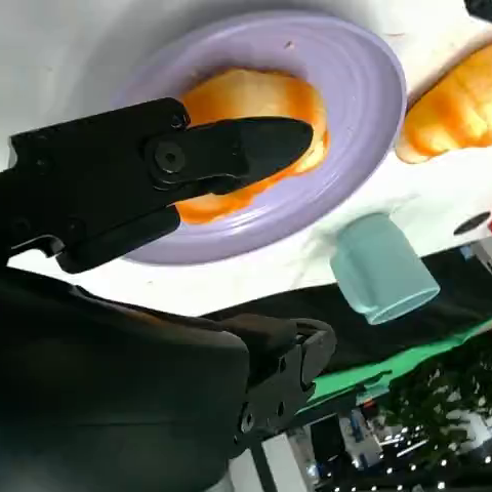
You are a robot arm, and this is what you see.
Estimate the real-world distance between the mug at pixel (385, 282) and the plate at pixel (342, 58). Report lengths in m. Looks like 0.236 m.
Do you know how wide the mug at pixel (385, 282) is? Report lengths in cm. I'd say 8.3 cm.
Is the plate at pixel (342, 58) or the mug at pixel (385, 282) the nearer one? The plate is nearer.
